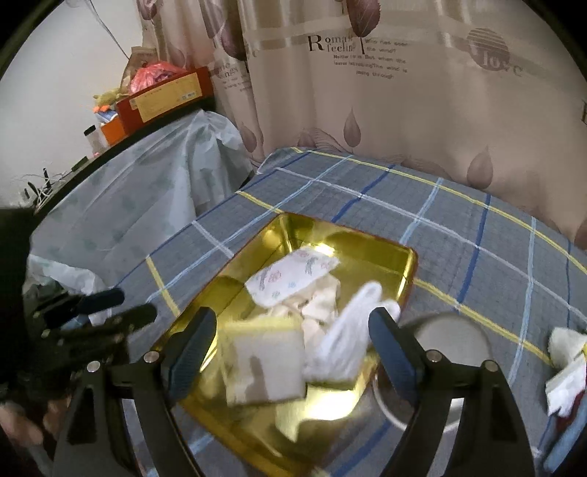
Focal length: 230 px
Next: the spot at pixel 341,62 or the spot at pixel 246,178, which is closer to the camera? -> That would be the spot at pixel 341,62.
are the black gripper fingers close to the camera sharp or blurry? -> a bit blurry
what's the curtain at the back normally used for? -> it's for covering a window to block light and give privacy.
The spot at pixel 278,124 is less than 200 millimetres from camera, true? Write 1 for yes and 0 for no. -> 0
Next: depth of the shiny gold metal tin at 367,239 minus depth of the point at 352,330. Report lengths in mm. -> The shiny gold metal tin at 367,239 is farther by 95 millimetres.
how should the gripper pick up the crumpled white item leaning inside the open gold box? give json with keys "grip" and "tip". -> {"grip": "gentle pinch on the upper end", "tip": "lift straight up so it clears the rim"}
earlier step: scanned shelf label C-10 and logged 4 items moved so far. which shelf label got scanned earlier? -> C-10
